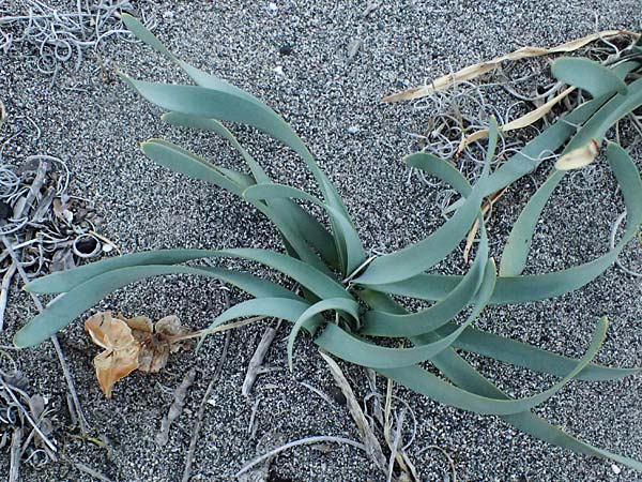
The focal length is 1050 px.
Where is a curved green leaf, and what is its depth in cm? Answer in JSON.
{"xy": [121, 280], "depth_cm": 79.5}
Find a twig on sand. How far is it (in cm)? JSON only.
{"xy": [299, 443], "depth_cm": 88.1}
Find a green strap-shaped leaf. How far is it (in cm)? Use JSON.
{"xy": [110, 281], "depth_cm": 79.1}
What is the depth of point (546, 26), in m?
0.982
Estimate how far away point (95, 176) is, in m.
0.937
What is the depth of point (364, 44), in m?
0.974
